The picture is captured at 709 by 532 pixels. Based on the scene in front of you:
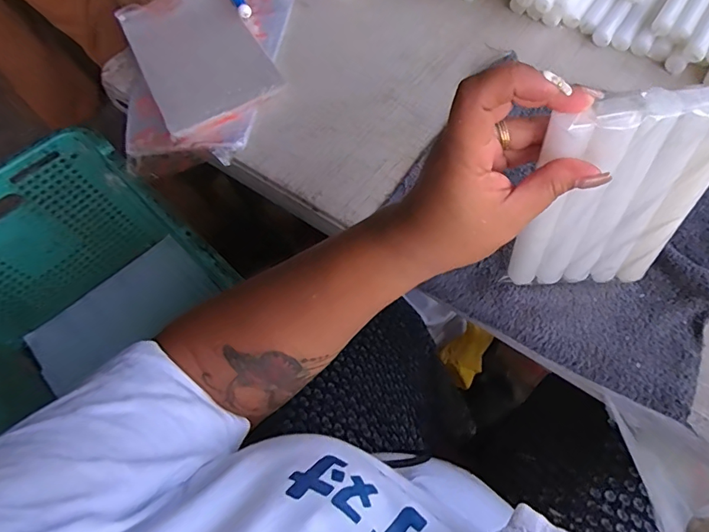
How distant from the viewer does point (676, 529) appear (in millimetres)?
446

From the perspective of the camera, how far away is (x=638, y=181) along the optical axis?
25.2 cm

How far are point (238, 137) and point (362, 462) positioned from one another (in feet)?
1.165

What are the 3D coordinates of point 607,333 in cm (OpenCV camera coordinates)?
(20.3, 5.4, 35.9)

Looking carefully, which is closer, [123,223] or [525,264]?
[525,264]

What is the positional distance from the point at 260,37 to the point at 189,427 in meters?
0.465

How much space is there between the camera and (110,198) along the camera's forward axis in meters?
0.910

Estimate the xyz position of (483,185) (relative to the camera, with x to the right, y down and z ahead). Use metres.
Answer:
(0.063, -0.040, 0.221)

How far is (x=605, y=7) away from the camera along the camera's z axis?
50.9 centimetres

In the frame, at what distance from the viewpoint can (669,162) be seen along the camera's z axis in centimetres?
23.7

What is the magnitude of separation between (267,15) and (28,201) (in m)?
0.497

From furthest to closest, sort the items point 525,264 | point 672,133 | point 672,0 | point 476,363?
point 476,363 > point 672,0 > point 525,264 > point 672,133

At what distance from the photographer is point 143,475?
0.860ft

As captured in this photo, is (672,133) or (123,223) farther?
(123,223)

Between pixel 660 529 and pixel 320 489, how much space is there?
0.367 meters

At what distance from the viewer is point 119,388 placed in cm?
30.5

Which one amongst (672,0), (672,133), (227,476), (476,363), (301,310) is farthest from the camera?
(476,363)

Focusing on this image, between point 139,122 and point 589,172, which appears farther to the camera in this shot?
point 139,122

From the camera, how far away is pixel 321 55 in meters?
0.548

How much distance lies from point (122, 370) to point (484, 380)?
34.71 inches

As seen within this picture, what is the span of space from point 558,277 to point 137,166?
18.34 inches

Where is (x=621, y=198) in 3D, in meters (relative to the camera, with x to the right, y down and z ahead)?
(0.165, -0.041, 0.267)

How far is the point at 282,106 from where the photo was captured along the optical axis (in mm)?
520
